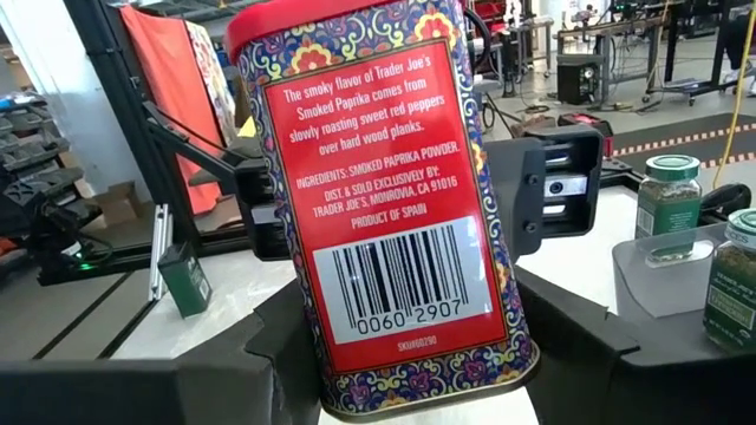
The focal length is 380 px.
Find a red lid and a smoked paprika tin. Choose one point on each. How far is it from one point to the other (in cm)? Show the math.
Red lid: pixel (266, 18), depth: about 7.0 cm
Smoked paprika tin: pixel (352, 65), depth: about 7.1 cm
Difference in the image plane: about 1.8 cm
Depth difference = 7.1 - 7.0 = 0.1 cm
Distance = sqrt(difference in the image plane^2 + depth difference^2) = sqrt(1.8^2 + 0.1^2) = 1.8 cm
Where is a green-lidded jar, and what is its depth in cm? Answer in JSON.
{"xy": [730, 296], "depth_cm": 28.0}
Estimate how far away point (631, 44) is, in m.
4.674
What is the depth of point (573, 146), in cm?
17.0
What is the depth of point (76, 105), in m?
3.208
